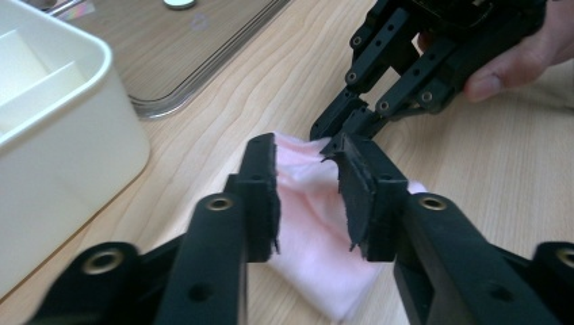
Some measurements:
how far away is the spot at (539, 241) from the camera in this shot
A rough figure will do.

About 171 millimetres from the camera.

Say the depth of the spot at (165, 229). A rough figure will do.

Somewhere near 172 millimetres.

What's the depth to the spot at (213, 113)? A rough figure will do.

226 millimetres, roughly.

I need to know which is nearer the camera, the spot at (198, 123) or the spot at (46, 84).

The spot at (46, 84) is closer to the camera.

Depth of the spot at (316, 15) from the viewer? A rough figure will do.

That's 309 millimetres.

